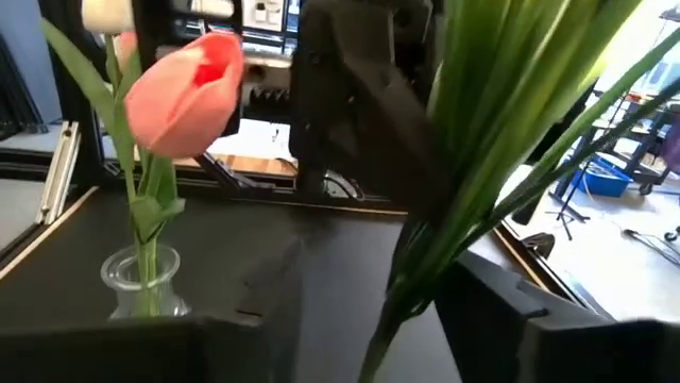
Prompt: Estimate the distance that separates the spot at (639, 234) and the spot at (627, 278).
a: 54 inches
b: 31 inches
Response: b

Prompt: How far off is the spot at (471, 95) from whoever took this picture?
a: 3 inches
b: 5 inches
Response: a

Prompt: does the spot at (653, 286) sit further than 50 inches away from the lens
a: Yes
b: No
Response: a

Prompt: Of the two, the spot at (313, 342) and the spot at (131, 362), which is closest to the camera?
a: the spot at (131, 362)
b: the spot at (313, 342)
Response: a

Prompt: Depth reading at the spot at (627, 278)?
a: 132 inches
b: 84 inches
Response: b

Prompt: how far apart the spot at (471, 95) and the spot at (131, 362)
a: 3 inches
b: 2 inches
Response: a

Prompt: Which is more close to camera, the spot at (639, 234) or the spot at (15, 161)?
a: the spot at (639, 234)
b: the spot at (15, 161)
Response: b

Prompt: Distance between the spot at (313, 342) and the spot at (653, 286) please
a: 64 inches
b: 103 inches
Response: b

